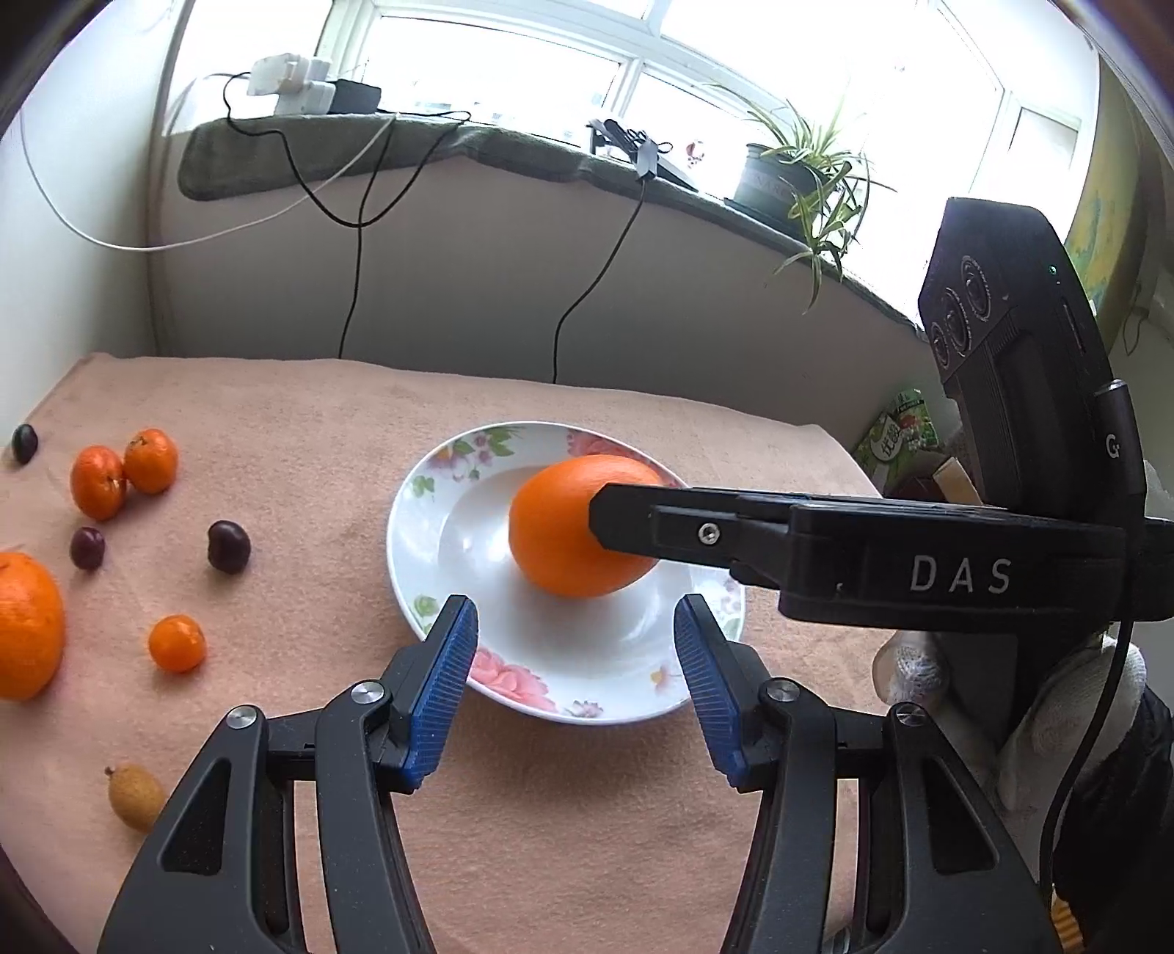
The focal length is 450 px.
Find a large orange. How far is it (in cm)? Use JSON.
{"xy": [556, 548], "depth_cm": 17.3}
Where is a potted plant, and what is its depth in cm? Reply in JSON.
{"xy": [805, 187], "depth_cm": 41.1}
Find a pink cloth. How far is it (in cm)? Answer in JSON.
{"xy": [548, 836], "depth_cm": 13.4}
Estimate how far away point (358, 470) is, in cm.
24.1
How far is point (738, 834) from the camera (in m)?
0.148
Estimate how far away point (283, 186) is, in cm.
28.7
